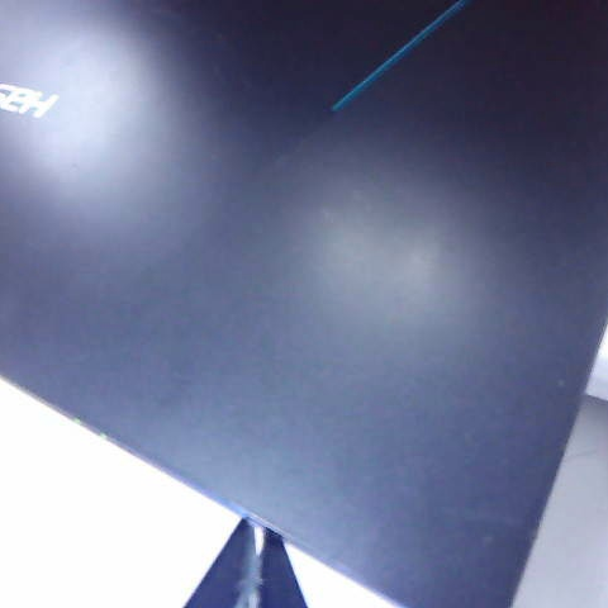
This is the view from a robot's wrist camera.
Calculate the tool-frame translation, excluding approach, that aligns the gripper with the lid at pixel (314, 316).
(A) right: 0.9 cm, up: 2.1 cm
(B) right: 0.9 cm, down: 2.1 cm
A
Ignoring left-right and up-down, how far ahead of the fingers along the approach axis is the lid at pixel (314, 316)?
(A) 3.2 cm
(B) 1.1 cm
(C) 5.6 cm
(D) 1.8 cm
A
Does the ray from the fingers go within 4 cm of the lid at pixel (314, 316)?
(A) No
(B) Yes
B
